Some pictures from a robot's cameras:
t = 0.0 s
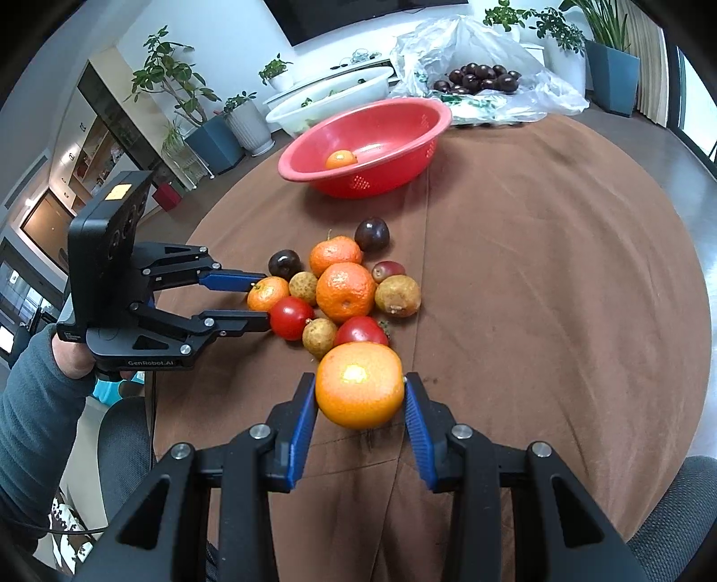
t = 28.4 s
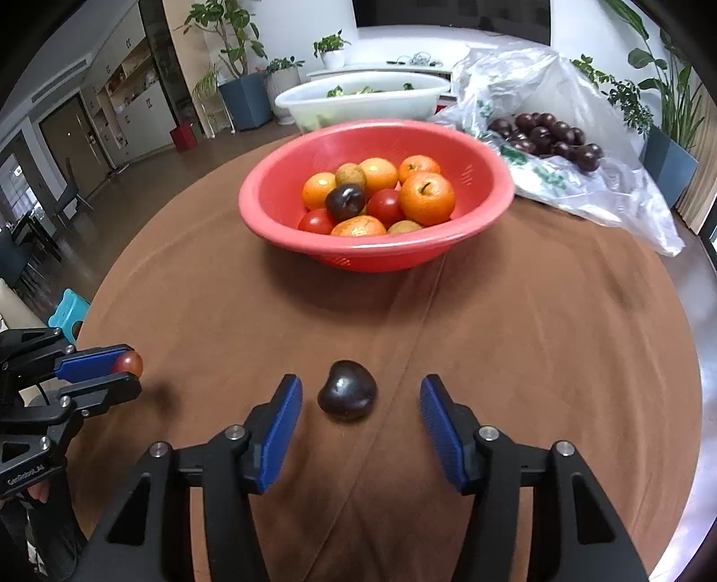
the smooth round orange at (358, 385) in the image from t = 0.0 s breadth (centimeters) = 4
